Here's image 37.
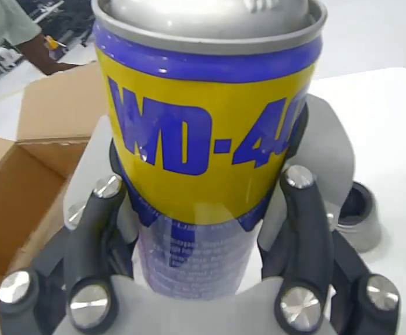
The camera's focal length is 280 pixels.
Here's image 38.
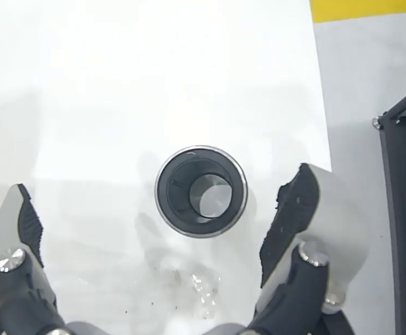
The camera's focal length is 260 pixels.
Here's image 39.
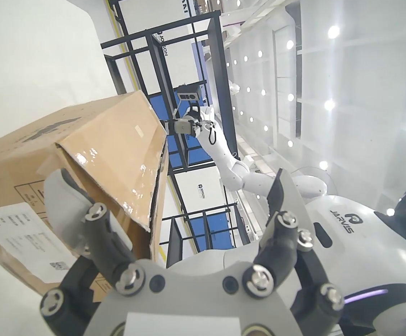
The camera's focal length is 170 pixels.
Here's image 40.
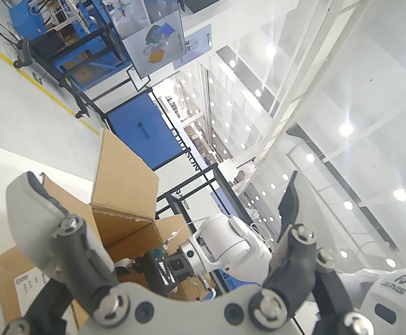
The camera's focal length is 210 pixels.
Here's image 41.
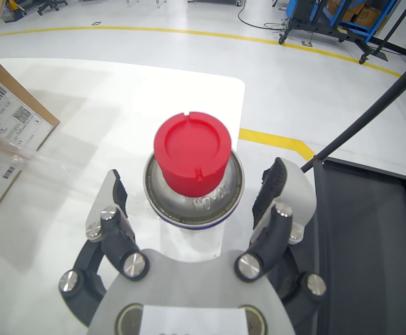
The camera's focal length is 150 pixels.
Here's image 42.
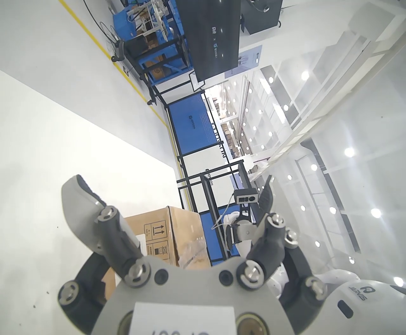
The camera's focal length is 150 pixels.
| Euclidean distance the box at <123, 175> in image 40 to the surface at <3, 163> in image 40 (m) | 0.236 |
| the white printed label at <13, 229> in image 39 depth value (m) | 0.151 |
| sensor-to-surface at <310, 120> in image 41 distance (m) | 1.175 |
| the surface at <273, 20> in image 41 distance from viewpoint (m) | 2.063 |
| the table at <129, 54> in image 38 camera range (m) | 0.241 |
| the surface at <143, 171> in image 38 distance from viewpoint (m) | 0.221 |
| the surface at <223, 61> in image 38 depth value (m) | 0.226 |
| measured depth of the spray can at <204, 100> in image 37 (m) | 0.062 |
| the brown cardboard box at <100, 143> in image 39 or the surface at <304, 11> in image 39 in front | brown cardboard box at <100, 143> in image 39 |
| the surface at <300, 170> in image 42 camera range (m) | 5.147 |
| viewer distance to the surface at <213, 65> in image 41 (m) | 1.517 |
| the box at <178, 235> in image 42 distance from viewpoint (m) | 0.311 |
